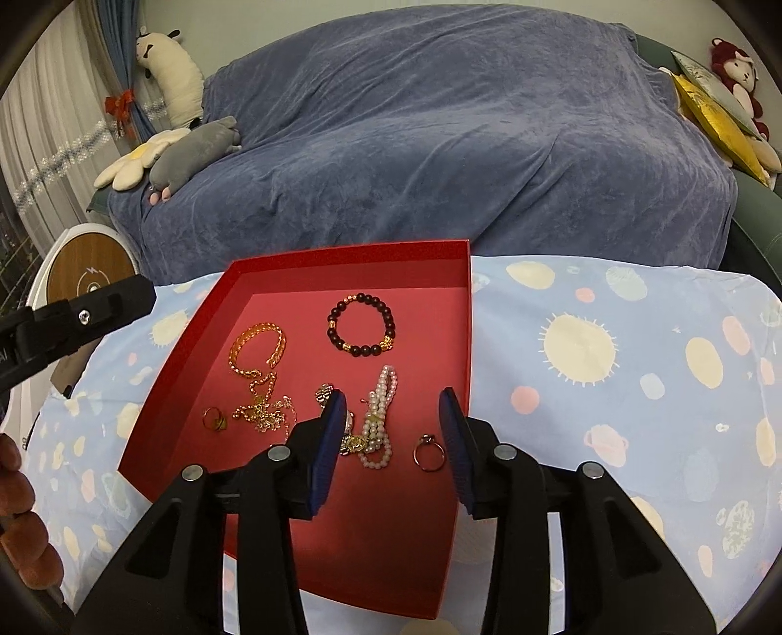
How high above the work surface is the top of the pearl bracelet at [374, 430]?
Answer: Its top is 1.8 centimeters up.
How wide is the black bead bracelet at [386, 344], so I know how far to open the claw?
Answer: 5.7 centimeters or so.
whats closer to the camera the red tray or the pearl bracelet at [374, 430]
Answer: The red tray.
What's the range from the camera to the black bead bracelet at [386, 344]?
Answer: Estimated at 22.7 centimeters.
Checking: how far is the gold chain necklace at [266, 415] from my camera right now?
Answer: Roughly 20.9 centimeters from the viewpoint.
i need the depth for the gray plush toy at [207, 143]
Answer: Close to 87.1 centimeters.
